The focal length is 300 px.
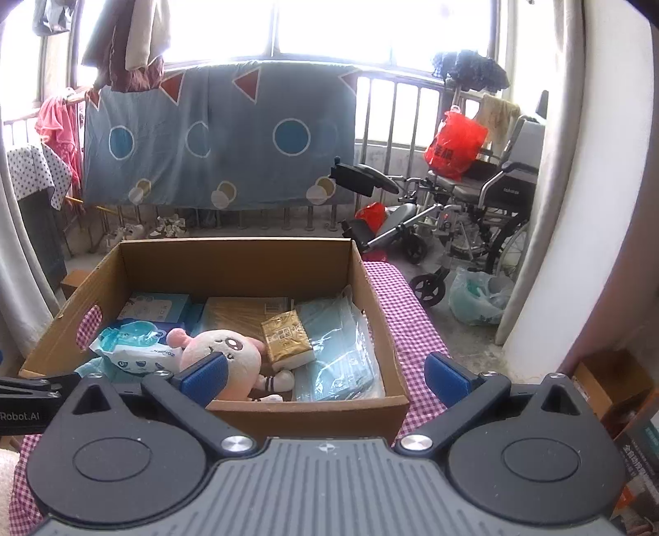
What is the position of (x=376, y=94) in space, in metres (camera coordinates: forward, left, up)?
(1.459, -0.276, 1.027)

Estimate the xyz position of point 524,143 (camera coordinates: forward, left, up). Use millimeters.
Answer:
(1179, -977, 681)

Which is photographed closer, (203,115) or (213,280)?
(213,280)

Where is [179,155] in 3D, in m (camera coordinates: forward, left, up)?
(1.475, 0.820, 0.702)

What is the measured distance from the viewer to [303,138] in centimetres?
152.8

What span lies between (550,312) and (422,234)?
86.7 centimetres

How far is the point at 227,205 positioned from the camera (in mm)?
1683

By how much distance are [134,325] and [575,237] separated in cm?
103.8

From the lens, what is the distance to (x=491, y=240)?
110.7 cm

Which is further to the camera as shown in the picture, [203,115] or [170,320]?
[203,115]

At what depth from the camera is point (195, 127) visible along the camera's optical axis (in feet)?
4.619

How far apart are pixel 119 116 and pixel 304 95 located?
1.086 meters

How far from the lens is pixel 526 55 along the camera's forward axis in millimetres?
1212

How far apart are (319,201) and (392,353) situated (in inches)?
61.95

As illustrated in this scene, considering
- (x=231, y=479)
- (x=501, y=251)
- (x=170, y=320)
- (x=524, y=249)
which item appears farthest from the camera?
(x=501, y=251)

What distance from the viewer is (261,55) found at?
55.85 inches

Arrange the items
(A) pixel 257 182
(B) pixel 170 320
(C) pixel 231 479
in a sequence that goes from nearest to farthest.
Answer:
(C) pixel 231 479
(B) pixel 170 320
(A) pixel 257 182

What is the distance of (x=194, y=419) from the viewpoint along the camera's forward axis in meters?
0.061

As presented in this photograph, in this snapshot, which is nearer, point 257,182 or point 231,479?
point 231,479

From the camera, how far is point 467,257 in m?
1.212

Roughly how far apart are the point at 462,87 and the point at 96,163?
7.172 feet

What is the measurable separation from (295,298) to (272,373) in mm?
143

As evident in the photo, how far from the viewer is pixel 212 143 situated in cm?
148.2
